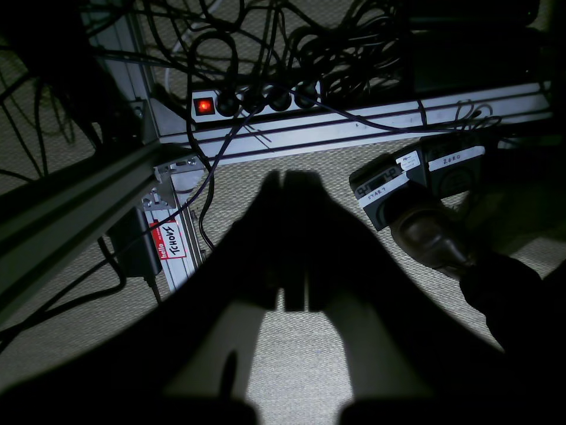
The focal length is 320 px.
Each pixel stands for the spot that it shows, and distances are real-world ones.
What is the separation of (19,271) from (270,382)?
28.41 inches

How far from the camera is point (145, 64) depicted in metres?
0.493

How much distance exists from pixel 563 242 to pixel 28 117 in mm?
1074

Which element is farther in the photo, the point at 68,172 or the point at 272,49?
the point at 272,49

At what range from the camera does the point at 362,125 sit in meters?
0.514

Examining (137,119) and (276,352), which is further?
(276,352)

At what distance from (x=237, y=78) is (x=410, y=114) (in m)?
0.280

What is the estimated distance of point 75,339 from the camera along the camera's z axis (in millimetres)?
750

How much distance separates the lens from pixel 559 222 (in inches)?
24.58

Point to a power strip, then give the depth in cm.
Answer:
(253,101), 51.8 cm

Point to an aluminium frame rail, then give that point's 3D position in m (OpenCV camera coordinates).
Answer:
[371,121], at (0.143, -0.145, 0.510)

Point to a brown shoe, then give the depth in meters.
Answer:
[430,238], 0.588 meters

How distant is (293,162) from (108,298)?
1.634ft

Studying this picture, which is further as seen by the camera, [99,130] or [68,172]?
[99,130]

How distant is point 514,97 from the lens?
1.595 feet

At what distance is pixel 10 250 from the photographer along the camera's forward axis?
0.252 metres

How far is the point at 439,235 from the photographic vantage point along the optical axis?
58.5 cm

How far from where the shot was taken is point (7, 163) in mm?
649

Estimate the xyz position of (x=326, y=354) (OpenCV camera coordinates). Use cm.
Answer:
(11.1, 35.8, 81.1)

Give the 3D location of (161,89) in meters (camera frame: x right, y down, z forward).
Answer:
(-0.187, -0.191, 0.513)
